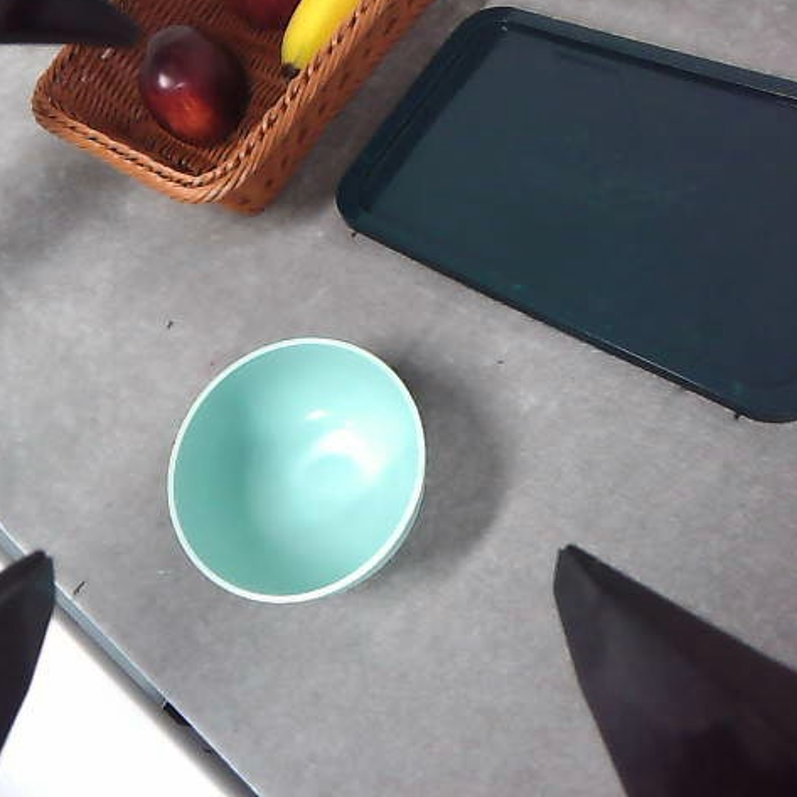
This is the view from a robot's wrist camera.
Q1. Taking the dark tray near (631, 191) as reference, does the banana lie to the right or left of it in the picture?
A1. Left

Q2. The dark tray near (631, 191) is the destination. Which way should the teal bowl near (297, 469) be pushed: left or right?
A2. Right

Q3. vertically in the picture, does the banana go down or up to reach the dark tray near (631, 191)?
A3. Down

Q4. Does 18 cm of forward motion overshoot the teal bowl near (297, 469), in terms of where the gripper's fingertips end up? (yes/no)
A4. No

